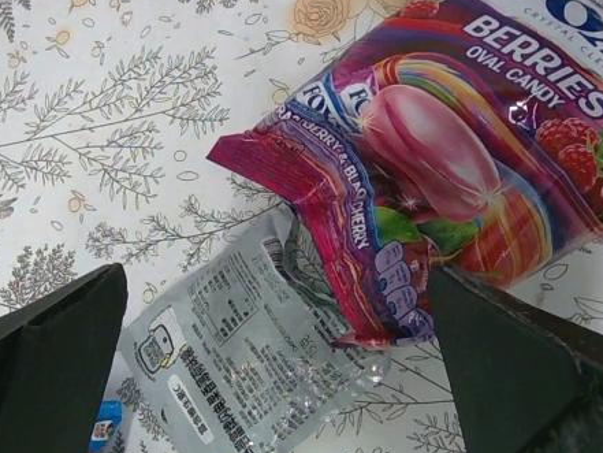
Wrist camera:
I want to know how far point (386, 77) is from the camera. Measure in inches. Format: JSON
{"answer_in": 7.0}
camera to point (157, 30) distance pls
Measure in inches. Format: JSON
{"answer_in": 10.5}
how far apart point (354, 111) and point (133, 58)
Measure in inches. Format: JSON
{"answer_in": 5.7}
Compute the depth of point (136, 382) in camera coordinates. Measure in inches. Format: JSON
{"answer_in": 9.3}
